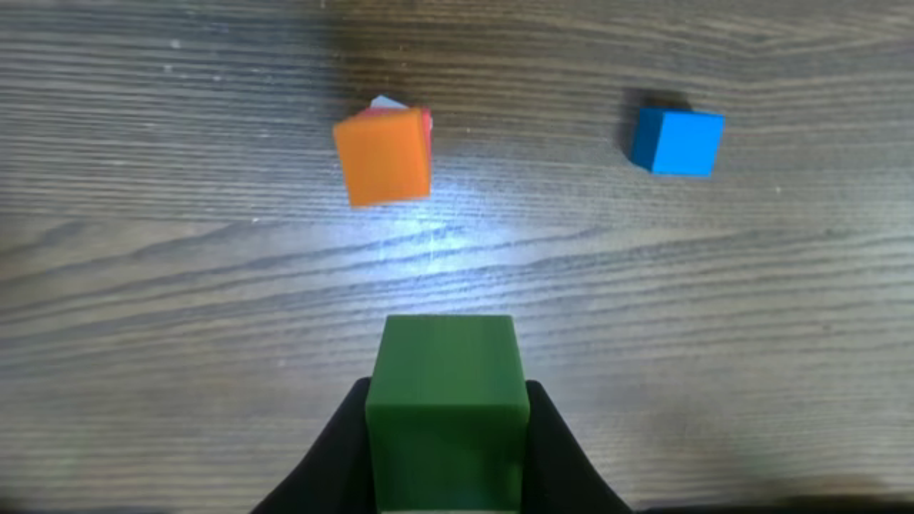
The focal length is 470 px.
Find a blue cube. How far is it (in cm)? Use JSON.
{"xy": [679, 140], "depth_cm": 19.6}
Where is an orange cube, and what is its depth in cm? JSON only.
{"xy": [382, 157], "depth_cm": 15.4}
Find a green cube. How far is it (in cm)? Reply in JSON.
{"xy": [444, 400], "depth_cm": 7.3}
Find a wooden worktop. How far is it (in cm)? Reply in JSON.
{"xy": [157, 299], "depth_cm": 24.3}
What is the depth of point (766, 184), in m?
0.232
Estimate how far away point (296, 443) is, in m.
0.283
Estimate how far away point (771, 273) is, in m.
0.252
